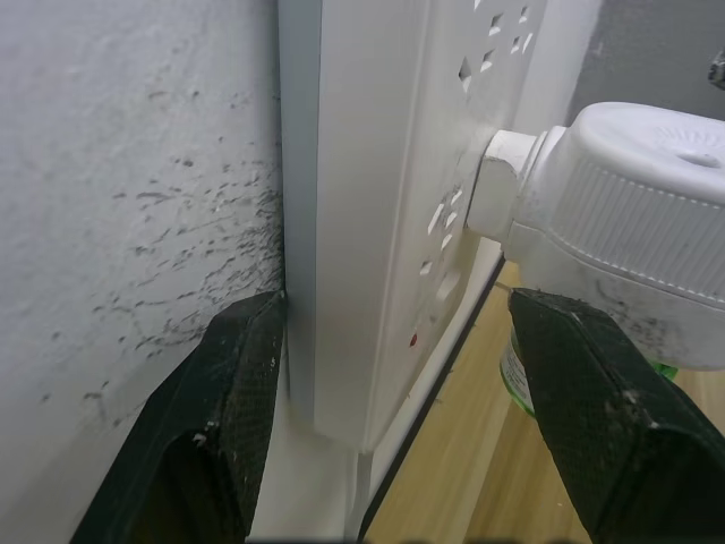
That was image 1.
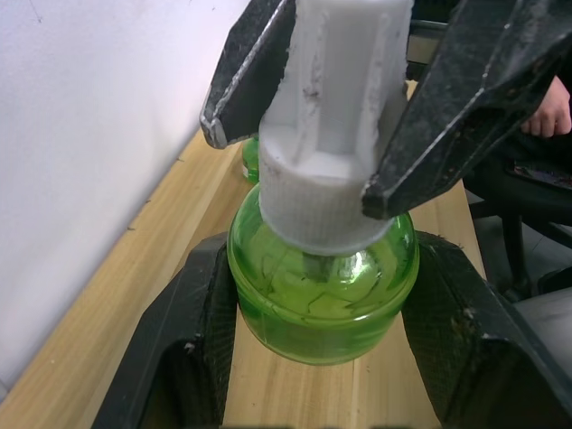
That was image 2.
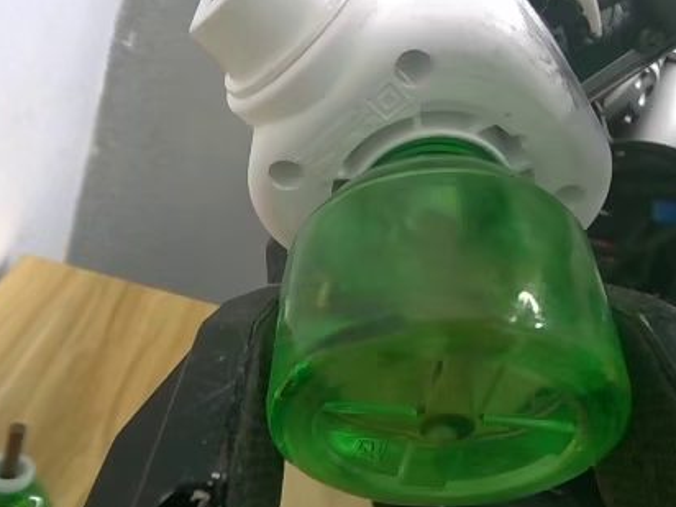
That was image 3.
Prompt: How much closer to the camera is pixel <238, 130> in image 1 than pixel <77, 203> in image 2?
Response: 6.5 inches

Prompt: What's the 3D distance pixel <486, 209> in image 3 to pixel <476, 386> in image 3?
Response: 0.9 inches

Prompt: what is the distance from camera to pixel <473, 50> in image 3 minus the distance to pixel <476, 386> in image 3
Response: 0.8 inches

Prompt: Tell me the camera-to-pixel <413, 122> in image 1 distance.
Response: 2.9 inches

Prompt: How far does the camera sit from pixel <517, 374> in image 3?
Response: 2.7 inches

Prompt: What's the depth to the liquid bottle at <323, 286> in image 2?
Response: 2.5 inches

